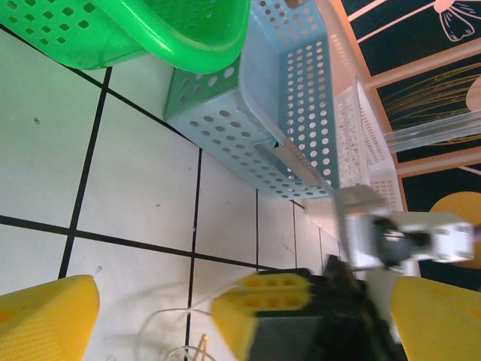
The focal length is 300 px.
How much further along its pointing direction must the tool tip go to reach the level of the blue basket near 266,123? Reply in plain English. 13.8 centimetres ahead.
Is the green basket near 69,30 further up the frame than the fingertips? Yes.
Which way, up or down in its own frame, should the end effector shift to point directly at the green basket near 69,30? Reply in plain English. It's up in the gripper's frame.
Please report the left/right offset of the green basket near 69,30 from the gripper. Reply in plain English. 8.4 centimetres to the left or so.
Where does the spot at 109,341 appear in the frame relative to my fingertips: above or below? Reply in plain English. In the frame, the spot at 109,341 is below the fingertips.
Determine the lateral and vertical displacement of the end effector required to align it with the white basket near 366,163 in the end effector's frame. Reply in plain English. You'd move 16.6 centimetres to the right and 8.1 centimetres down.
